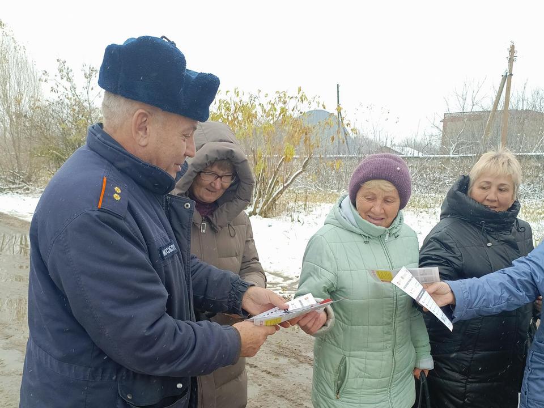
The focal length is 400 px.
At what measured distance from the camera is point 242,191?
269 centimetres

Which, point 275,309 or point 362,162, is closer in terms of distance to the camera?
point 275,309

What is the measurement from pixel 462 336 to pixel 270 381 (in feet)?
6.31

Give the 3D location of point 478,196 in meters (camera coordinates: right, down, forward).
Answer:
(1.41, -0.05, 2.71)

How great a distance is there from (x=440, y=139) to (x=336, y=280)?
1647 centimetres

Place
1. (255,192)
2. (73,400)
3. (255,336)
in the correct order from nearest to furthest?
(73,400), (255,336), (255,192)

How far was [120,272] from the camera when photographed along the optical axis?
1.24 metres

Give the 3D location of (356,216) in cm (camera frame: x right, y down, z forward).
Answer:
(49, 7, 228)

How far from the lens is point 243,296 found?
2109 millimetres

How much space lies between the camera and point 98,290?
1.22 metres

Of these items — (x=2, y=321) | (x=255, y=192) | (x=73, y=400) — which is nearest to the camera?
(x=73, y=400)

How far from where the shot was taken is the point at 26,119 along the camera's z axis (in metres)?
20.0

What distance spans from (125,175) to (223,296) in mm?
903

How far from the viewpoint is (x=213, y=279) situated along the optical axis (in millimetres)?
2074

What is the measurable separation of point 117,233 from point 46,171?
888 inches

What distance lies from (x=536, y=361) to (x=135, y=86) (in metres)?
2.24

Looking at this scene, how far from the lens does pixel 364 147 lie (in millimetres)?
14242

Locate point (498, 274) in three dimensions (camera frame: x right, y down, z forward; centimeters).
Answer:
(120, 38, 210)

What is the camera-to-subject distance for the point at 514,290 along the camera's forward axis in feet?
6.64

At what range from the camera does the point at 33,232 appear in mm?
1348

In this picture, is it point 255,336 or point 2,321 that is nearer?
point 255,336

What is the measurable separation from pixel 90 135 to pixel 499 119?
18.4 metres

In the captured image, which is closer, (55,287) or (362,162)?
(55,287)
